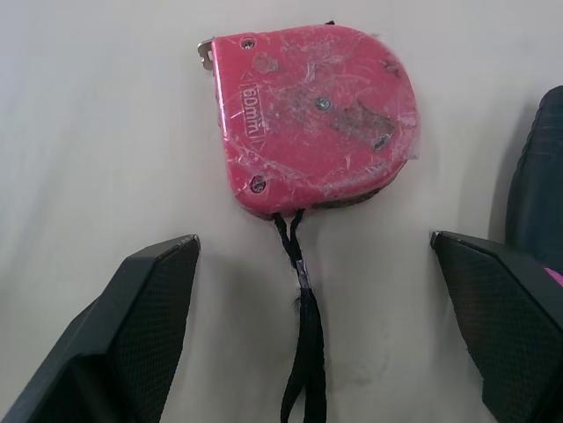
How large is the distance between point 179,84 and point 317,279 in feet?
0.28

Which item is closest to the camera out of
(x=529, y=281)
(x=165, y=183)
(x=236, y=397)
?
(x=529, y=281)

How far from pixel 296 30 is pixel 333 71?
1.9cm

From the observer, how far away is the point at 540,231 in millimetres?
95

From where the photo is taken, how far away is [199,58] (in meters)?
0.13

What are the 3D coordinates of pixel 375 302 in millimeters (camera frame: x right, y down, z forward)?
(26, 26, 100)

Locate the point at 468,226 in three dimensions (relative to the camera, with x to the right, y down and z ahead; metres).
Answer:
(0.057, 0.005, 0.107)

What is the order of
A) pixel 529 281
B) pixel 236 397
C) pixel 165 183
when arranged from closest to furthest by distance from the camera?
pixel 529 281, pixel 236 397, pixel 165 183

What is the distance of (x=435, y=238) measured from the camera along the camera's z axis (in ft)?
0.33

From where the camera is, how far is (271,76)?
0.345ft

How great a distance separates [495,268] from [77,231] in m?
0.12

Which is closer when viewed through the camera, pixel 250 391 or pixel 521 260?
pixel 521 260

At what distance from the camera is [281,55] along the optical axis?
0.11 metres

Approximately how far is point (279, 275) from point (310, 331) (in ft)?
0.06

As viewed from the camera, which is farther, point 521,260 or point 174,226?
point 174,226

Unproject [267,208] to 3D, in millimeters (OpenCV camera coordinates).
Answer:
(-4, -1, 96)

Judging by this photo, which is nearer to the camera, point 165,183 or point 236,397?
point 236,397

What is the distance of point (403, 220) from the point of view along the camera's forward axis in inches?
4.24

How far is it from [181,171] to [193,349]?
56 millimetres

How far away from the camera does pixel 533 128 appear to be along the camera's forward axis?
0.11 metres

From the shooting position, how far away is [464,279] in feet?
0.27

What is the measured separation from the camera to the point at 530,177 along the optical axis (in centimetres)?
10.1
